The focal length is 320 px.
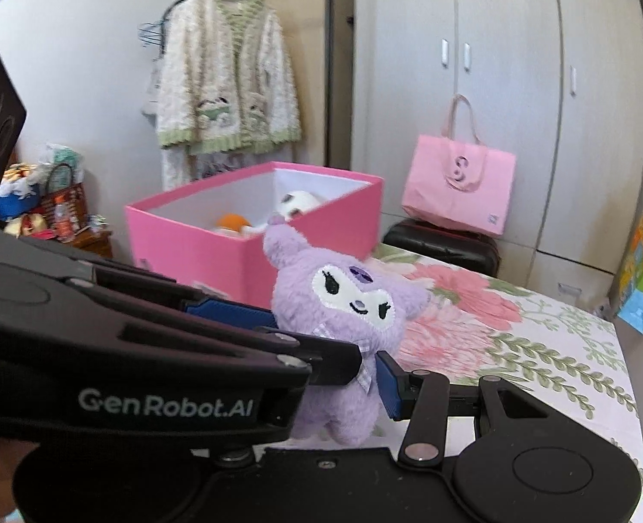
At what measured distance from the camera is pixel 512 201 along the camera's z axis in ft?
2.965

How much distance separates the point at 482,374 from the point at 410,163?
2.965 feet

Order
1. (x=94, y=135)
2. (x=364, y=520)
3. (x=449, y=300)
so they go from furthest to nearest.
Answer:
(x=94, y=135)
(x=449, y=300)
(x=364, y=520)

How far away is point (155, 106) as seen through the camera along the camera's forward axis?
1.244 metres

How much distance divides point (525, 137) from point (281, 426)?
3.524ft

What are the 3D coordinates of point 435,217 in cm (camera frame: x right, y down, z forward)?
(33.7, -13.5, 90.8)

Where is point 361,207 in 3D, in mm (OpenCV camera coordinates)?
(49, -66, 389)

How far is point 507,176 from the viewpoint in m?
0.792

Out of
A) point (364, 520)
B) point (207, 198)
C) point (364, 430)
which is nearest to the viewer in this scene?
point (364, 520)

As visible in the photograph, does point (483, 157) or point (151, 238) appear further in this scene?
point (483, 157)

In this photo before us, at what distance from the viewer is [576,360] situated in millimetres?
256

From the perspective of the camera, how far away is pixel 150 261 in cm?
32.2

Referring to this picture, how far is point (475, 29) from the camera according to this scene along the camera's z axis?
734 mm

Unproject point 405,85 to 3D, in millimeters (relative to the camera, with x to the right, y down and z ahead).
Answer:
(274, -585, 927)

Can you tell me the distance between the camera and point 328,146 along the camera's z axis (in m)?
0.908

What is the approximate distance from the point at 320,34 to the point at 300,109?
0.343 meters

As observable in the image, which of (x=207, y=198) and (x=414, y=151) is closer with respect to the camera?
(x=207, y=198)

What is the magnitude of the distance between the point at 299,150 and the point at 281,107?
243 millimetres

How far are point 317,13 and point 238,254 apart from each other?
128.7 centimetres

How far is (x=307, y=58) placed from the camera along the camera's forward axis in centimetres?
113.0

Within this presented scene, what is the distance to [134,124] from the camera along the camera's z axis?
1276mm

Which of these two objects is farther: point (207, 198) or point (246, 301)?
point (207, 198)

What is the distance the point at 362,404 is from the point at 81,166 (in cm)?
149.5
